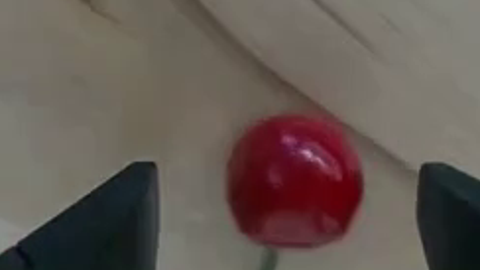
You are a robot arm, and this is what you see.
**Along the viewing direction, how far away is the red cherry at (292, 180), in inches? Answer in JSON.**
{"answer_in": 4.2}

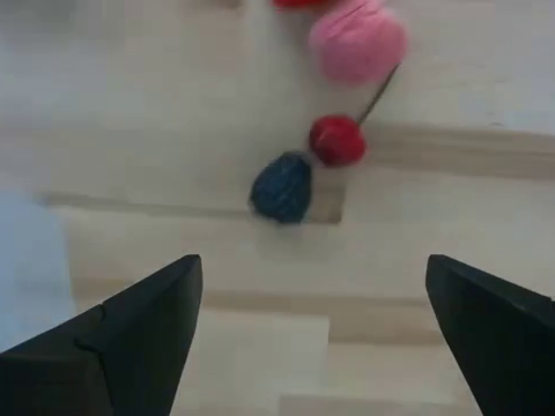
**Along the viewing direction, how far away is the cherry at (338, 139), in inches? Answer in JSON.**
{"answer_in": 5.2}

